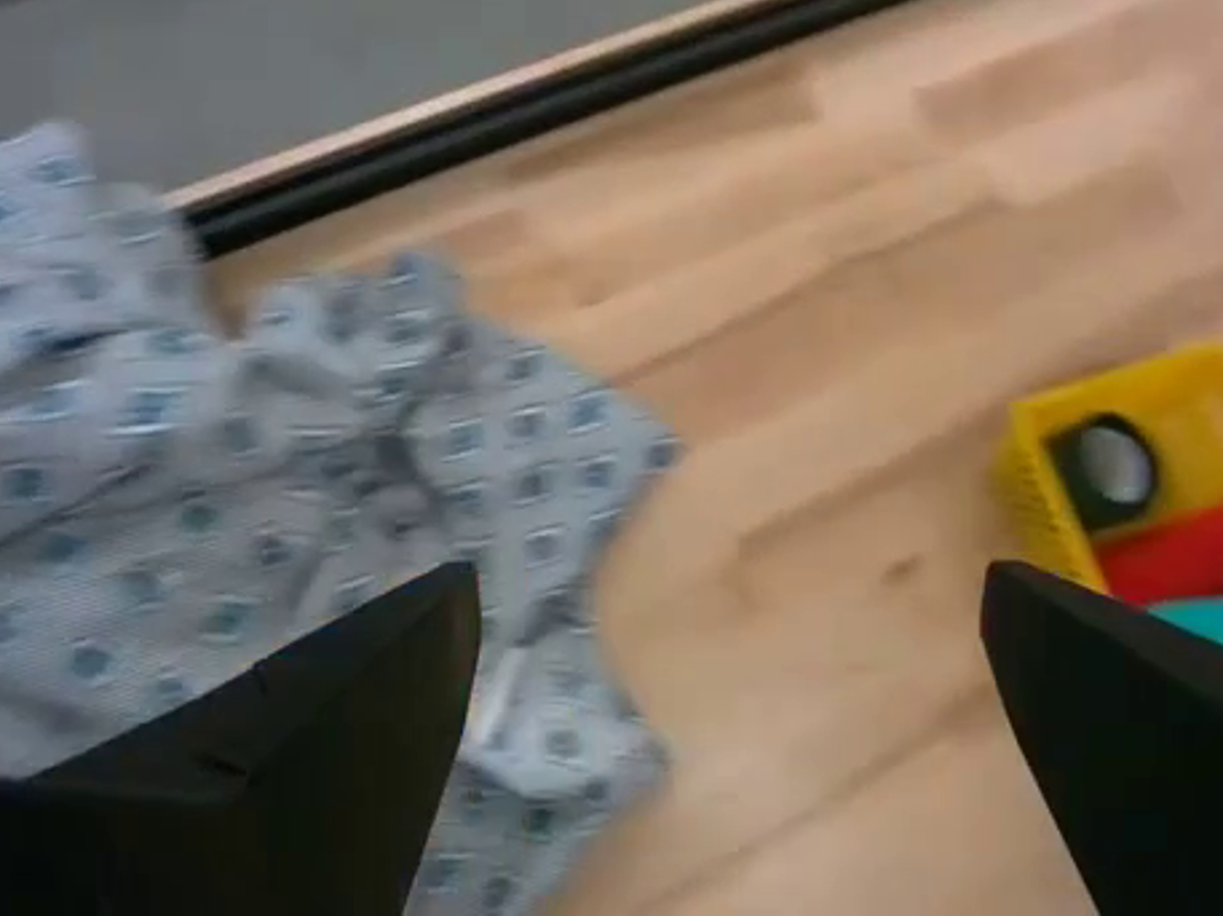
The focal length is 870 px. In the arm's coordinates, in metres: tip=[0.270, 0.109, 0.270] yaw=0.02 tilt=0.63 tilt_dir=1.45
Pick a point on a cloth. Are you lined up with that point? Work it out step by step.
Cloth: pixel (127, 488)
Going straight down, the gripper lands at: (619, 658)
Offset right in the image ≈ -0.172 m
Offset up in the image ≈ 0.051 m
Image right, in the arm's axes = (cos(yaw), sin(yaw)) = (cos(0.02), sin(0.02)) = (1.000, 0.020)
Image up, in the arm's axes = (-sin(yaw), cos(yaw)) = (-0.020, 1.000)
Move = offset right × image right + offset up × image up = -0.172 × (1.000, 0.020) + 0.051 × (-0.020, 1.000) = (-0.173, 0.048) m
New position = tip + move = (0.270, 0.109) + (-0.173, 0.048) = (0.097, 0.157) m
Distance to move = √((-0.173)² + 0.048²) = 0.180 m
Lined up (within 0.02 m)? 0.180 ≥ 0.02, so no
